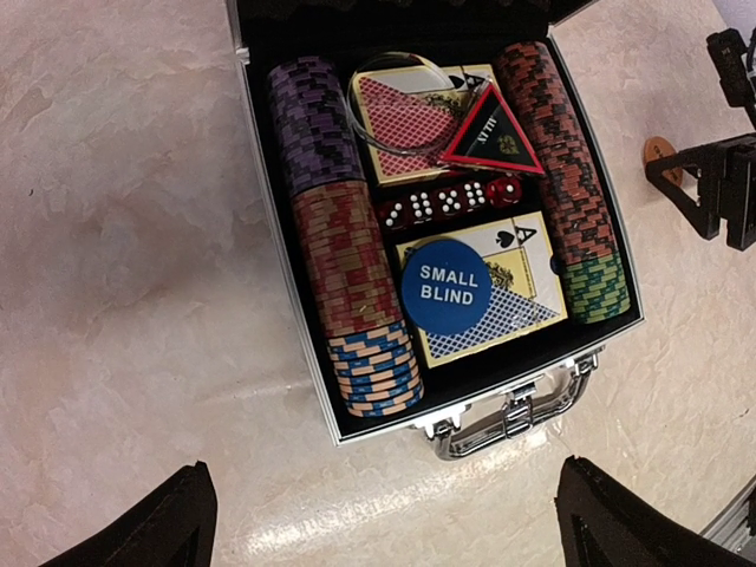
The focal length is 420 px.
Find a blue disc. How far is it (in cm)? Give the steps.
Position in the image: (447, 278)
Endpoints: (446, 240), (446, 334)
Apparent size = 334 - 240 = 94 px
True size ≈ 4.8 cm
Distance = focal length * true size / apparent size = 420 * 4.8 / 94 = 21.4 cm
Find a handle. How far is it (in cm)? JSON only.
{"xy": [523, 412], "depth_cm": 22.4}
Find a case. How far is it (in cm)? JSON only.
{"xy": [274, 32], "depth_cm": 18.3}
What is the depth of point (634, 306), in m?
0.227
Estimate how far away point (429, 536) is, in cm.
22.5
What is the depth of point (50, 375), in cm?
18.8
